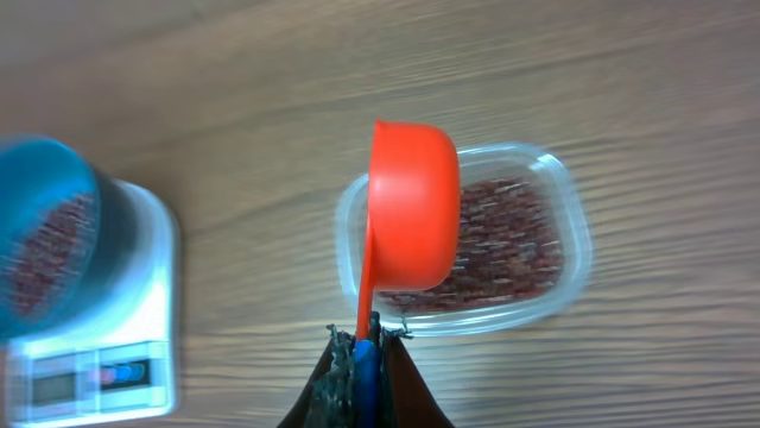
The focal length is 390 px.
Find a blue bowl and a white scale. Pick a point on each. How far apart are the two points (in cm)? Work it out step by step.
Blue bowl: pixel (45, 174), depth ≈ 35.1 cm
White scale: pixel (90, 375), depth ≈ 34.0 cm
Offset across the image ≈ 18.7 cm
Depth offset = 35.1 - 34.0 = 1.1 cm
Distance = √(offset across the image² + depth offset²) = √(18.7² + 1.1²) = 18.7 cm
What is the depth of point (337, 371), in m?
0.070
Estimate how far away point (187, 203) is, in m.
0.395
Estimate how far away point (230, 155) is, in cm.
40.1
